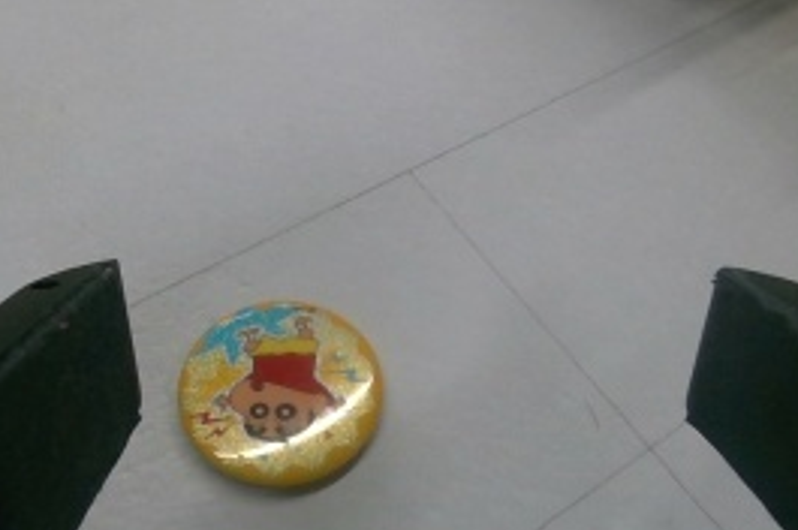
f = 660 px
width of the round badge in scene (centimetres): 4.2
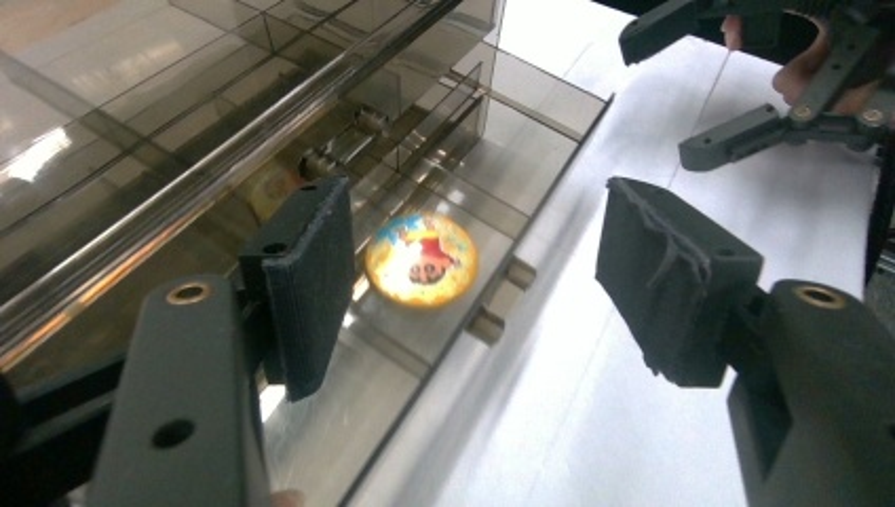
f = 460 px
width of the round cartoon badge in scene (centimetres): 4.3
